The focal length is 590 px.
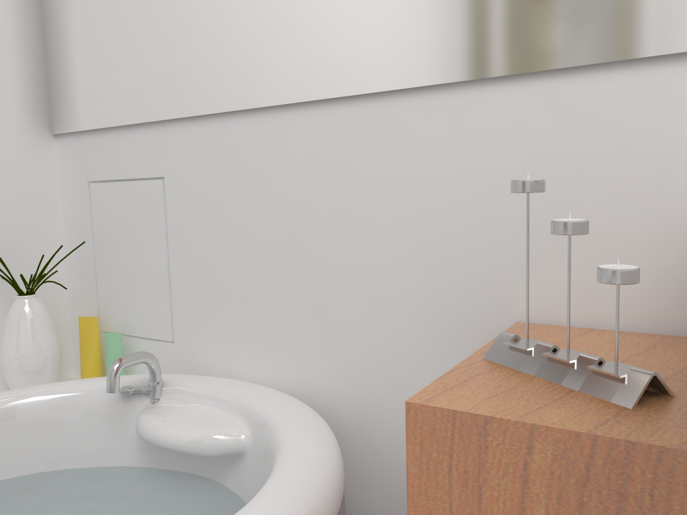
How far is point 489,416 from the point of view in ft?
1.59

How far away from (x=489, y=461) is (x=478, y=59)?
55 centimetres

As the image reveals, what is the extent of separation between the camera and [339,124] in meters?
0.94

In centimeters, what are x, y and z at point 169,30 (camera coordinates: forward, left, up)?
(111, 32, 42)

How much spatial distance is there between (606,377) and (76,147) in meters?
1.18

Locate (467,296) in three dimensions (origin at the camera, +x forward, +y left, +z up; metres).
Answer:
(0.86, -0.18, -0.06)

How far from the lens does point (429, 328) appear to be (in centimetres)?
90

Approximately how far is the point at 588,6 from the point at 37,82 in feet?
3.68

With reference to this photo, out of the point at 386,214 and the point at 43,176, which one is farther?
the point at 43,176

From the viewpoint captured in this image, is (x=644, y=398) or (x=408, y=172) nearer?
(x=644, y=398)

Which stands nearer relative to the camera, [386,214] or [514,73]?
[514,73]

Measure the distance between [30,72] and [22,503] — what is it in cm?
88

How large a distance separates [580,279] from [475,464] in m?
0.37

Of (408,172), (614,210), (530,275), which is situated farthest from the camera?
(408,172)

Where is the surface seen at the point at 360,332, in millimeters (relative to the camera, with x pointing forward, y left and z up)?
(965, -28, -121)

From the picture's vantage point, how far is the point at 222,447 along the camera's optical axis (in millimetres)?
907

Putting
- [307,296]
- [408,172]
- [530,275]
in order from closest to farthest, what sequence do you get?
[530,275], [408,172], [307,296]

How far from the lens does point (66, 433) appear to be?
1.04 meters

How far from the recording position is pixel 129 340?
4.18 ft

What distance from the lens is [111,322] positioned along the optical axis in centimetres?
130

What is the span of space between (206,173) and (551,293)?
2.13 feet

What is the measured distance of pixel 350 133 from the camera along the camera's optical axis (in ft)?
3.07

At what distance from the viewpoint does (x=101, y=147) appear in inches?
49.5
